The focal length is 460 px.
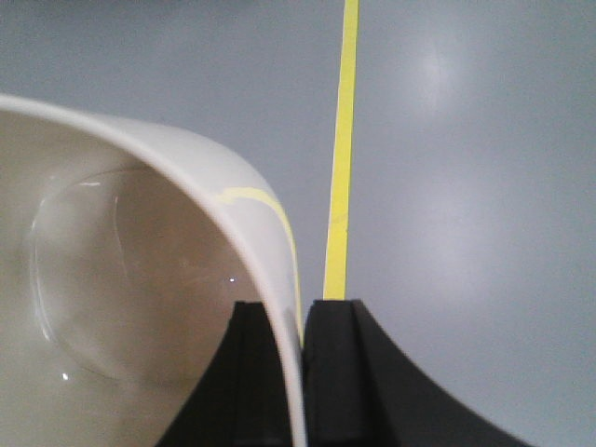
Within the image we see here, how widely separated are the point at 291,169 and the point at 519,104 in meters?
0.70

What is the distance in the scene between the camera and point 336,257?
1.27 metres

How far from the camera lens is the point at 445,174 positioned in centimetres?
125.9

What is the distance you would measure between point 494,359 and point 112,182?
1.61m

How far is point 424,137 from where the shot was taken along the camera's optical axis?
1309 millimetres

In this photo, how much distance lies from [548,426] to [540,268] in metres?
0.38

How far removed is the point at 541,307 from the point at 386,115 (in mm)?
749

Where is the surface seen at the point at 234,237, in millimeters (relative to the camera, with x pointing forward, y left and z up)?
(88, 12, -6)

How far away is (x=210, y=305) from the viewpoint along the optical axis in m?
0.19

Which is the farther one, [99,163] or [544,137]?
[544,137]

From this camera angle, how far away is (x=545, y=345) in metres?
1.41

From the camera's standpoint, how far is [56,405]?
0.605 feet

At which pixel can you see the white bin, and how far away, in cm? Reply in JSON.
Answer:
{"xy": [120, 279], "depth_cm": 19.9}

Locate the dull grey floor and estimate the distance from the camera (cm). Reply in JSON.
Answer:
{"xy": [465, 233], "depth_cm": 141.5}

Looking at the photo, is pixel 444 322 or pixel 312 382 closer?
pixel 312 382

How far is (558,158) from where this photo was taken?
51.00 inches

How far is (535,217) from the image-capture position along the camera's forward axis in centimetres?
122.1

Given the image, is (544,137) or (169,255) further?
(544,137)

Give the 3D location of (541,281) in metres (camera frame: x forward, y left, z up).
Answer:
(1.167, -0.612, -0.185)
